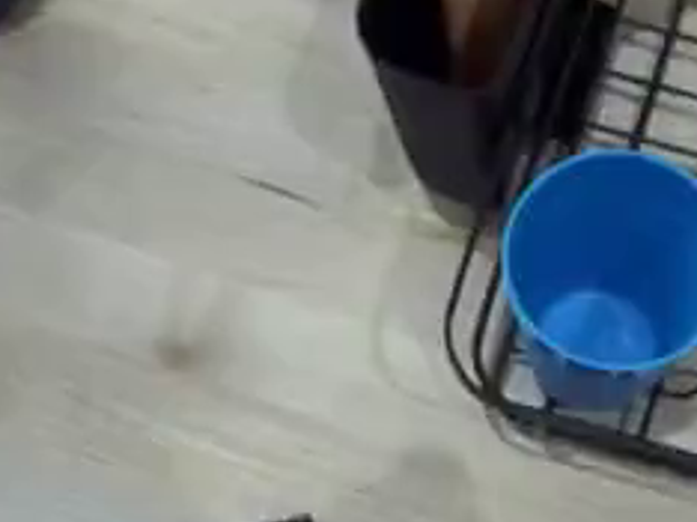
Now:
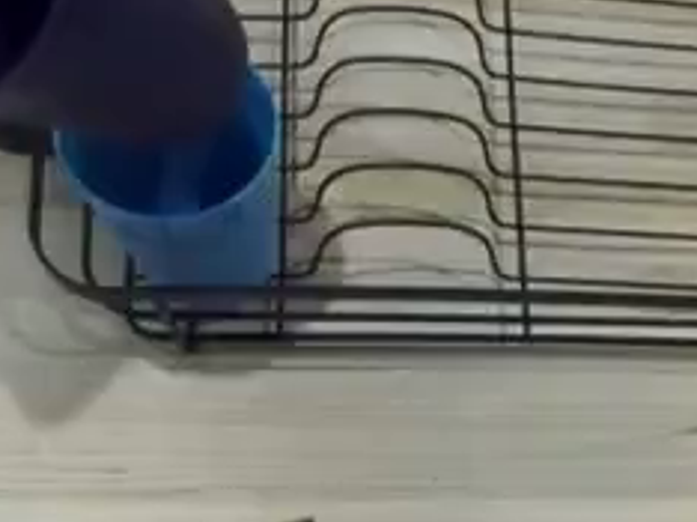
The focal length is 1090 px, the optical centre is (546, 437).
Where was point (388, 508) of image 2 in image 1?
out of view
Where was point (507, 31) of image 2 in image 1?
out of view
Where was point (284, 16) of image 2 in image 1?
out of view
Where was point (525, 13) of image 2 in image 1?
out of view
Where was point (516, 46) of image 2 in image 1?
out of view
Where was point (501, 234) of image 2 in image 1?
out of view
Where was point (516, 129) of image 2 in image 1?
out of view
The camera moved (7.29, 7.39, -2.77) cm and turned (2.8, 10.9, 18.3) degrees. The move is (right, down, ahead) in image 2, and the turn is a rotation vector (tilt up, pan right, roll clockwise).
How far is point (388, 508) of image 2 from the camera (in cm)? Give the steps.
Same point in image 1: out of view, so can't triangulate
Estimated depth ~ 47.8 cm
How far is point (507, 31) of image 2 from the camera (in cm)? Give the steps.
Same point in image 1: out of view, so can't triangulate
Estimated depth ~ 56.0 cm
